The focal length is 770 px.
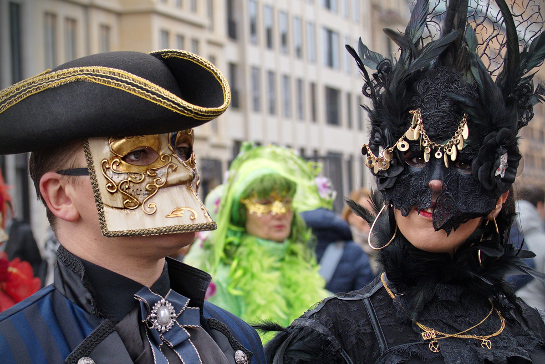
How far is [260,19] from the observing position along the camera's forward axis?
1275 inches

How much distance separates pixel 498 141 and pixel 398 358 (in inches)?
25.7

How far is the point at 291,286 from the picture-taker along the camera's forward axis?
4858 mm

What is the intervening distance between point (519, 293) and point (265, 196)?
192 centimetres

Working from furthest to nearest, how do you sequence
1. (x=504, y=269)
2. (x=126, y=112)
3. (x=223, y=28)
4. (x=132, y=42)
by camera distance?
(x=223, y=28) → (x=132, y=42) → (x=504, y=269) → (x=126, y=112)

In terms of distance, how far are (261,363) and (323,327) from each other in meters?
0.24

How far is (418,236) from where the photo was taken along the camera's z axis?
83.5 inches

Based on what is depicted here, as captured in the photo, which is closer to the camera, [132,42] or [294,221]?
[294,221]

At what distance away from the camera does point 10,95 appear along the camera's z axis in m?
1.95

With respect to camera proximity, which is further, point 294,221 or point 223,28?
point 223,28

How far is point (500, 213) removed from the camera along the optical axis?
2.30 meters

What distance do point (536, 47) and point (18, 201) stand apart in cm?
1626

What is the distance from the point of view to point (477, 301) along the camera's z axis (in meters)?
2.20

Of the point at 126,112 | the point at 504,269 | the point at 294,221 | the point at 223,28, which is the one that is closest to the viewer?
the point at 126,112

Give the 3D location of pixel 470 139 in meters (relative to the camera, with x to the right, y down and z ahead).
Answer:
(0.55, -0.12, 2.12)

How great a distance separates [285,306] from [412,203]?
275 centimetres

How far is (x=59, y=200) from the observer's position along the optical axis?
199 cm

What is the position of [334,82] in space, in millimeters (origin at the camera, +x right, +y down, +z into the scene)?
(3073, -4880, 37990)

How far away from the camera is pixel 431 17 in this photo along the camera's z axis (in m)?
2.24

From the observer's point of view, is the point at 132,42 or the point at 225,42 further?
the point at 225,42

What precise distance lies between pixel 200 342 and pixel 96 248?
365mm

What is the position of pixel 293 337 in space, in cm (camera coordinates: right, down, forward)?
(5, 41, 203)

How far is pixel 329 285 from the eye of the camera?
566 centimetres
